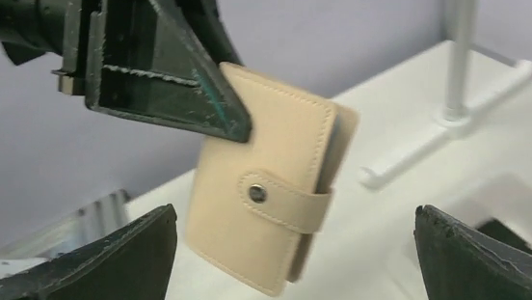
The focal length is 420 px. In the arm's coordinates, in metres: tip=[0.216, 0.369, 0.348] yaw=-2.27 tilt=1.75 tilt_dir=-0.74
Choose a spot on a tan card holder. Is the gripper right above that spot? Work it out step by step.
Tan card holder: pixel (262, 181)
Going straight down, the gripper lands: below the picture
Error right in the picture ≈ -0.021 m
Error up in the picture ≈ 0.044 m
Picture right, in the arm's axes = (cos(yaw), sin(yaw)) = (cos(-2.27), sin(-2.27)) = (-0.644, -0.765)
Picture up, in the arm's axes = (-sin(yaw), cos(yaw)) = (0.765, -0.644)
Move = error right × picture right + error up × picture up = -0.021 × (-0.644, -0.765) + 0.044 × (0.765, -0.644) = (0.047, -0.012) m
Goal = tip + move = (0.216, 0.369) + (0.047, -0.012) = (0.263, 0.357) m
Length of the move = √(0.047² + (-0.012)²) = 0.049 m
Lined up (within 0.02 m)? 0.049 ≥ 0.02, so no
